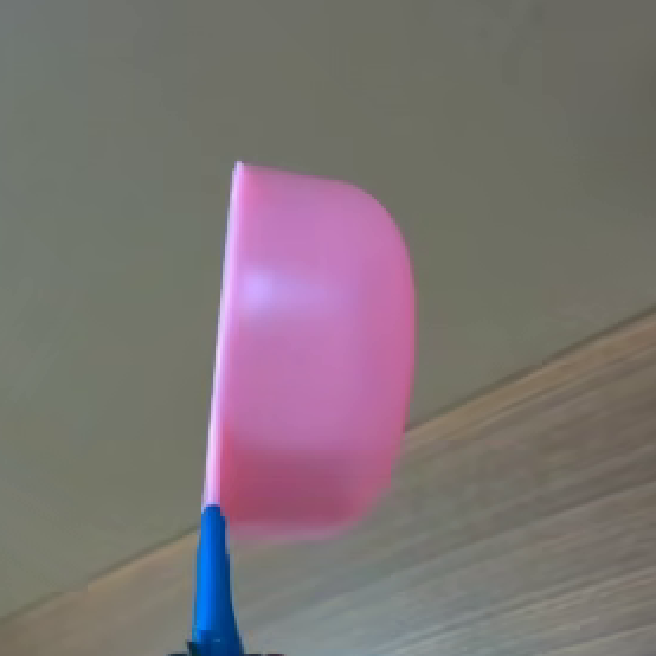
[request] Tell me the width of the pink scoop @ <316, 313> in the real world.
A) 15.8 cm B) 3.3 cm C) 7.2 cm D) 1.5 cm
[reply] B
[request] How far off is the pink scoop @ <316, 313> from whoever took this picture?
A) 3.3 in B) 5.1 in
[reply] B
